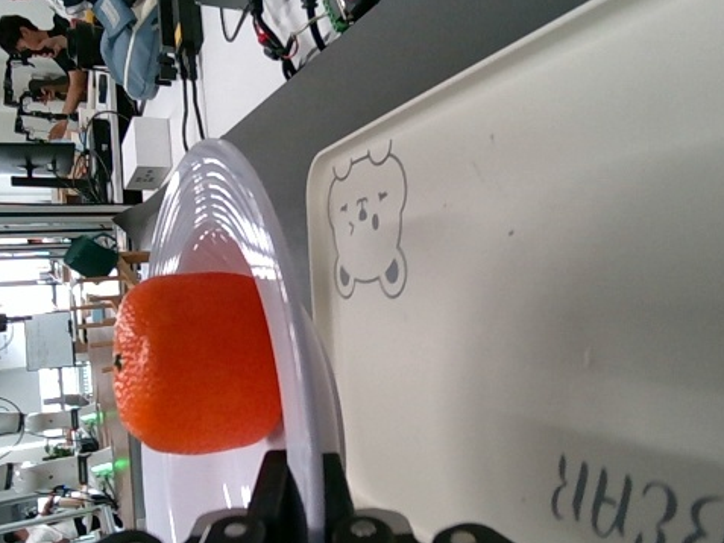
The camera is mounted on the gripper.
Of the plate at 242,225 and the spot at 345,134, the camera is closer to the plate at 242,225.
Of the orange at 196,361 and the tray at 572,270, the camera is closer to the orange.
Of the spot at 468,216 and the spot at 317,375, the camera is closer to the spot at 317,375.
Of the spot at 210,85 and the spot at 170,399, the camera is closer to the spot at 170,399.
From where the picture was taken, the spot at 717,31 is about 0.197 meters away.
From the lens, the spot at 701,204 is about 0.203 meters away.
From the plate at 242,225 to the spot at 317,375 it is 0.057 meters.
